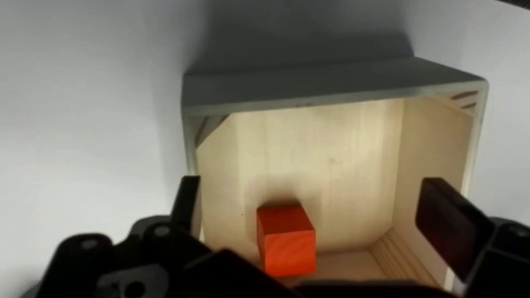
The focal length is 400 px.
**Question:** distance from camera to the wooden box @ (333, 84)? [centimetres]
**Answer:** 18.4 centimetres.

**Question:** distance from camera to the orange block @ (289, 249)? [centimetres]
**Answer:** 23.6 centimetres.

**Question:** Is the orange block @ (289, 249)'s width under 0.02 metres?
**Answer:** No.

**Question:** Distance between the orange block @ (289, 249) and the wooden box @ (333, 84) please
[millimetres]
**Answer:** 103 millimetres.

